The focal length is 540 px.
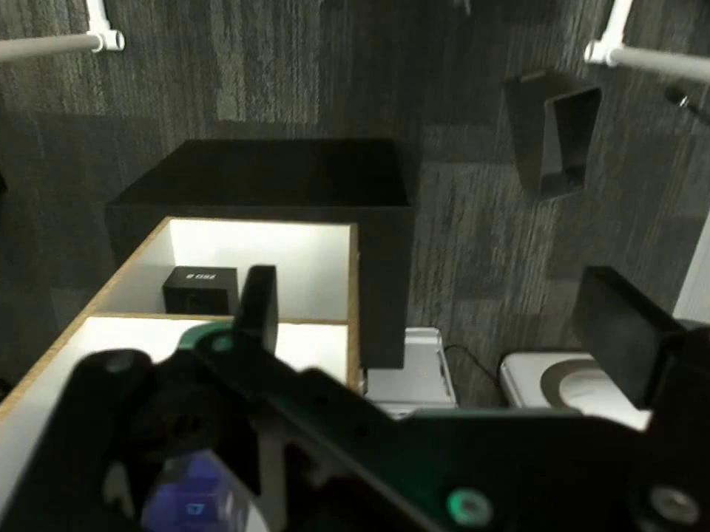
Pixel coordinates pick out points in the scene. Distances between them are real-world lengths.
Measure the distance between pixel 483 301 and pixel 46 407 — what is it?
88.4 cm

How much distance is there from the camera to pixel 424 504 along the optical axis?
6.7cm

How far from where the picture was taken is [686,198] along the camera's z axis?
41.13 inches

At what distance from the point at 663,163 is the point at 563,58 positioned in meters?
0.28

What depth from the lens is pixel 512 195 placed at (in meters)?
1.03

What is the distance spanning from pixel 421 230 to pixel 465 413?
97.7 cm

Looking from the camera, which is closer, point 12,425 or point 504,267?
point 12,425

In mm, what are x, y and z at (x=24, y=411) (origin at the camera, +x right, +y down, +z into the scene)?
(-264, 116, 424)

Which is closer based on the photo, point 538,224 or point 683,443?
point 683,443

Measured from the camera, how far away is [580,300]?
0.531 ft

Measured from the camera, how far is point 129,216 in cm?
66.7

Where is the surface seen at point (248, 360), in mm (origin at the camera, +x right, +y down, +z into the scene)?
(-21, 19, 108)

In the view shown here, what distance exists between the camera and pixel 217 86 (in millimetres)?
916

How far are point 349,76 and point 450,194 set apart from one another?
0.944 ft

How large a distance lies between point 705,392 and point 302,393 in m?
0.07

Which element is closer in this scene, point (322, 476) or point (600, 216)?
point (322, 476)

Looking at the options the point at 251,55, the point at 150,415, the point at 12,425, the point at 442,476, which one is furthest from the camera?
the point at 251,55

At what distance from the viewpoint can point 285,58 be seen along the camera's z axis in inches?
35.72

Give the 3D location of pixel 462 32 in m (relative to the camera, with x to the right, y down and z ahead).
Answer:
(0.177, -0.386, 0.904)

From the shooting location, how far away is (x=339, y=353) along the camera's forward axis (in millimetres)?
502

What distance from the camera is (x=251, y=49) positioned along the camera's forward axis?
0.90 m

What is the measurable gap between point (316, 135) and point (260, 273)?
84.9 centimetres

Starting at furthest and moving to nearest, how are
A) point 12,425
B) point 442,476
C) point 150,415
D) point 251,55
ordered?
1. point 251,55
2. point 12,425
3. point 150,415
4. point 442,476
